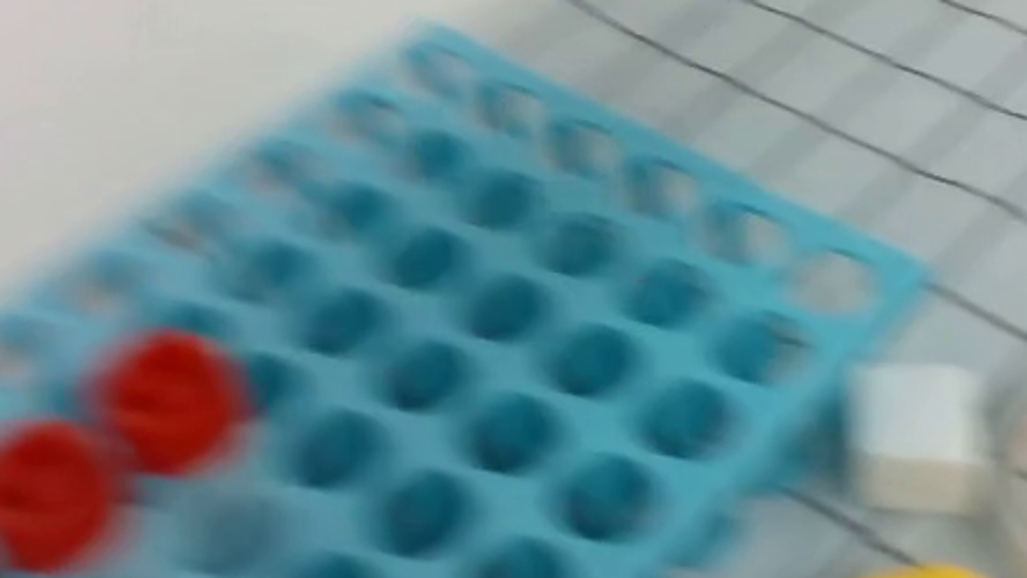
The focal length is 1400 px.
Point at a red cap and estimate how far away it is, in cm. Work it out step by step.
Location: (172, 401)
Edges: (122, 442), (226, 356)
Apparent size = √((226 - 122)² + (442 - 356)²) = 135 px
Physical size ≈ 3.5 cm
Depth = focal length × physical size / apparent size = 1400 × 3.5 / 135 = 36.3 cm
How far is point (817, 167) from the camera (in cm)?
51.2
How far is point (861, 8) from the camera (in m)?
0.587
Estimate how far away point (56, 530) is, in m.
0.355
